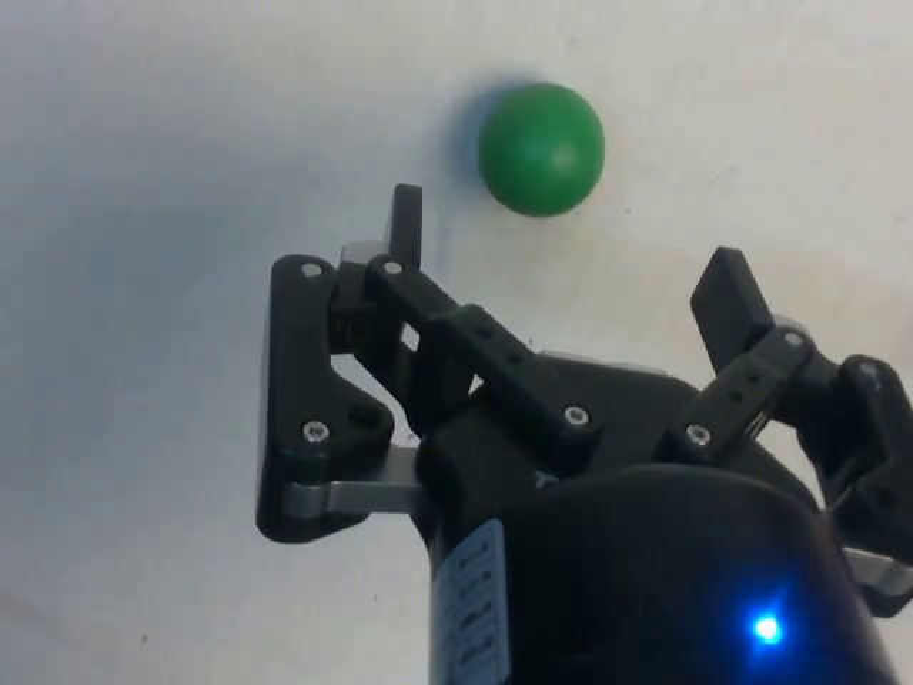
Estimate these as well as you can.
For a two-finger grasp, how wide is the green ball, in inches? The breadth of the green ball is about 1.6 inches.
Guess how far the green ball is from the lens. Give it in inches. The depth of the green ball is 11.1 inches.
